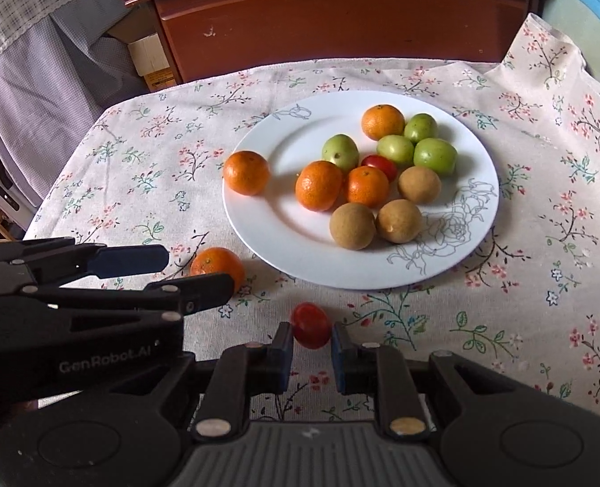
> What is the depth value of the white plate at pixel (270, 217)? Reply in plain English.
22.3 centimeters or so.
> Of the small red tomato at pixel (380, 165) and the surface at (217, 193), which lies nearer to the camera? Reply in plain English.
The small red tomato at pixel (380, 165) sits closer.
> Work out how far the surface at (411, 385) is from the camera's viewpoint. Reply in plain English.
It's roughly 7.1 centimeters from the lens.
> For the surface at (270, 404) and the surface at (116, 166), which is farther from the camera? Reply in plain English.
the surface at (116, 166)
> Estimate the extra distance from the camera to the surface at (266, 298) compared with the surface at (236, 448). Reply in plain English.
It's 14.8 centimeters farther away.
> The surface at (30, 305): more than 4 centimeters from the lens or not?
yes
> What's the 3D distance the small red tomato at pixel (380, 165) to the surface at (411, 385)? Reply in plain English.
approx 17.8 centimeters
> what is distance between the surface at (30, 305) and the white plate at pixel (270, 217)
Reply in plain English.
Best guess: 16.0 centimeters.
